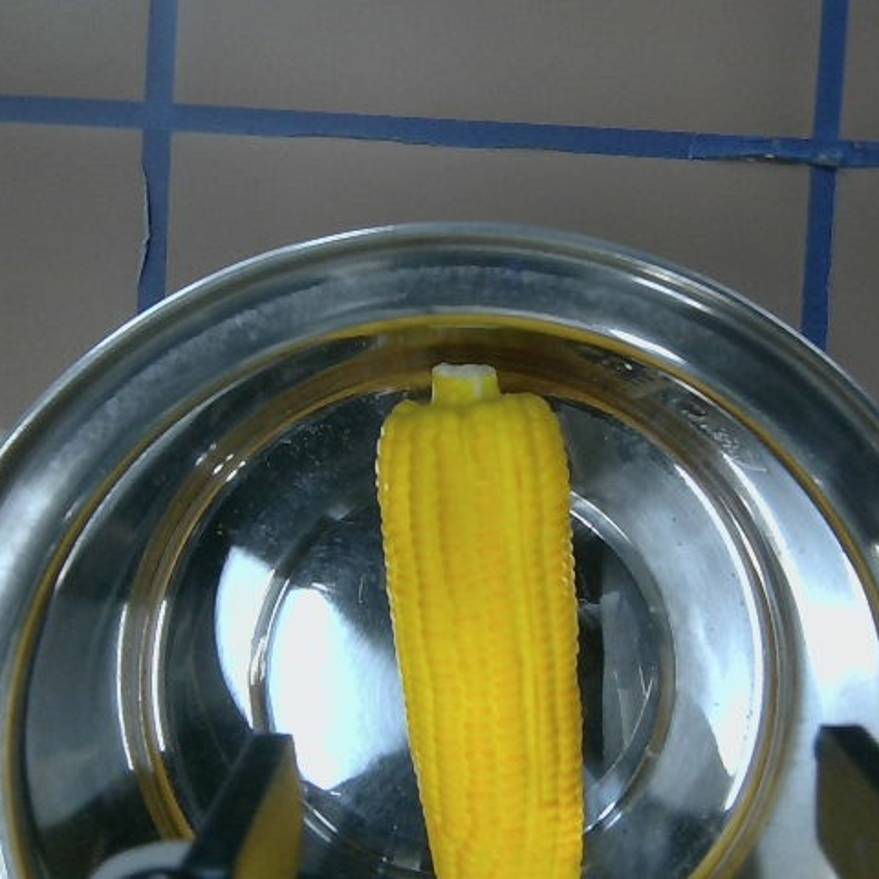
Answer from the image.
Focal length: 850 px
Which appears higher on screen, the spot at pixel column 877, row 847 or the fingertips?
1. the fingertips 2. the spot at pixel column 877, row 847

1.

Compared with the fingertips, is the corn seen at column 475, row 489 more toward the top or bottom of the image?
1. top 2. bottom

1.

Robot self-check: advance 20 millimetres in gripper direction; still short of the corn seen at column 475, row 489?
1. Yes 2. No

1.

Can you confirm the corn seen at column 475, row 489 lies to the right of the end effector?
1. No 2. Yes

1.

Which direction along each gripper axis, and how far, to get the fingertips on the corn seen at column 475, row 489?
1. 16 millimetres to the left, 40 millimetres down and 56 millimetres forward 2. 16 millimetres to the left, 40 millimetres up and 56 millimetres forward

2.

